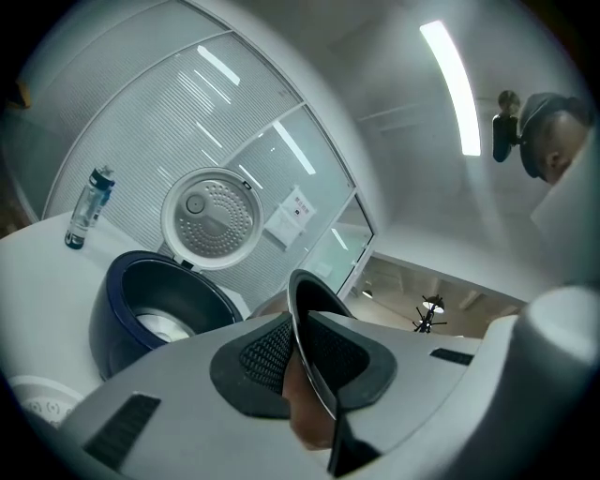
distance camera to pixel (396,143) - 1.508 metres
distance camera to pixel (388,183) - 1.969 metres
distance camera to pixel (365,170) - 1.617 metres
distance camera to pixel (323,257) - 1.712 metres
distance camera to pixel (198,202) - 0.292 metres
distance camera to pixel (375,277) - 4.323 metres
